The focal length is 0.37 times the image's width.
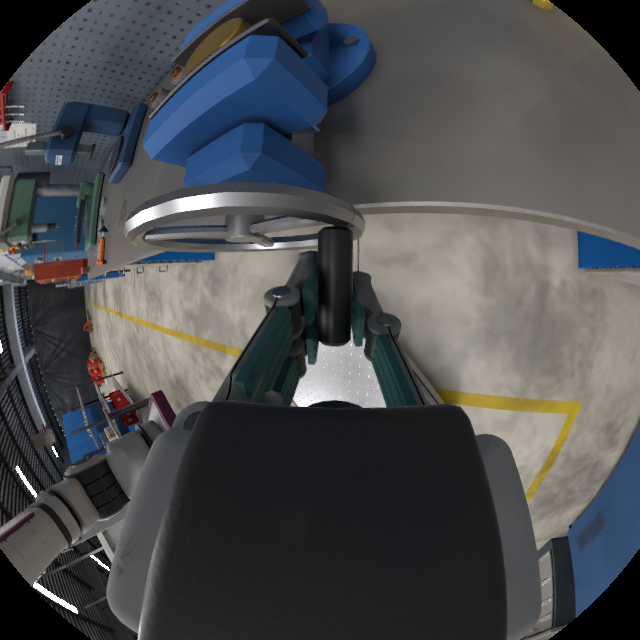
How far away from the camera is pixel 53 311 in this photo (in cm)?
534.5

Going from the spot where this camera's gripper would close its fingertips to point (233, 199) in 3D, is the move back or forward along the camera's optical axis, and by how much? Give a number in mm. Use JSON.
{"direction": "back", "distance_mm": 58}

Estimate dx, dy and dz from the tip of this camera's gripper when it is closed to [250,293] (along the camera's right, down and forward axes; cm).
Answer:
(-44.4, -15.4, 130.4)

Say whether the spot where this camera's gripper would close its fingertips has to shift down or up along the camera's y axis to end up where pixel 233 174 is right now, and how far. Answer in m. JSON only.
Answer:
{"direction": "up", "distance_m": 0.072}

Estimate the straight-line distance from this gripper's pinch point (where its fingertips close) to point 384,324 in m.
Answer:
0.04

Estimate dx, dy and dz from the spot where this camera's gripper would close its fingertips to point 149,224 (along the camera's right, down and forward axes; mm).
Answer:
(-82, -30, -54)

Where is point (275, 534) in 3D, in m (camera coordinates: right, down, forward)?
(-0.003, 0.016, 0.013)

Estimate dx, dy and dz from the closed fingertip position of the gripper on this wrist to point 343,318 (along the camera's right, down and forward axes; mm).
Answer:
(3, 11, -17)

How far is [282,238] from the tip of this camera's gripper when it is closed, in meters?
0.12

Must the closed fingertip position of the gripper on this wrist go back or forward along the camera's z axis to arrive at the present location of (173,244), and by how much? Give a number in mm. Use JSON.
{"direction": "forward", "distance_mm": 29}

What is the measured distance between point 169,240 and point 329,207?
0.14 m

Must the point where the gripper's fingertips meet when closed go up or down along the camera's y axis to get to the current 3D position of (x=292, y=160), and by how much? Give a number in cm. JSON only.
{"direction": "up", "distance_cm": 8.9}

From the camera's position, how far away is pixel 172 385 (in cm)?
231.9

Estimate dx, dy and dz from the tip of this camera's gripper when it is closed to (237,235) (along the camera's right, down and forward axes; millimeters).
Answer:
(-61, -42, 6)

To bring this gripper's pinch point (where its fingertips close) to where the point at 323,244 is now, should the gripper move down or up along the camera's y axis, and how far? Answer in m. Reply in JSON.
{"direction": "up", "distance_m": 0.024}

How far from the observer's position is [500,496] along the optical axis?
2.5 centimetres

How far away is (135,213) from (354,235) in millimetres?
120

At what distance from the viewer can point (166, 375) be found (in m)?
2.36

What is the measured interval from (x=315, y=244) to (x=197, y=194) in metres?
0.14

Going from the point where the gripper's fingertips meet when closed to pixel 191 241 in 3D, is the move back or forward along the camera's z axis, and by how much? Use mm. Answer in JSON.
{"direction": "forward", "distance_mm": 48}
